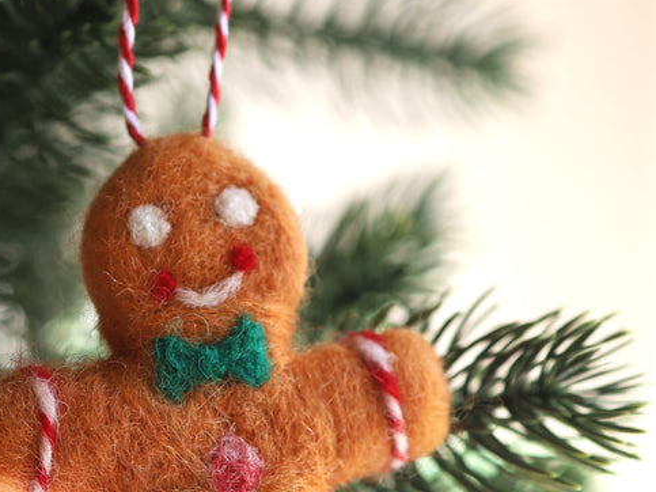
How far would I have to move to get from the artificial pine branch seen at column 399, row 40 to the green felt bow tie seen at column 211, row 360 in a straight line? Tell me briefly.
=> About 5.2 inches.
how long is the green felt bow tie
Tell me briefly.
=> Best guess, 0.7 inches.
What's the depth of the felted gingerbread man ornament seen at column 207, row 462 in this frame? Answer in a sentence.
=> It's about 10.0 inches away.
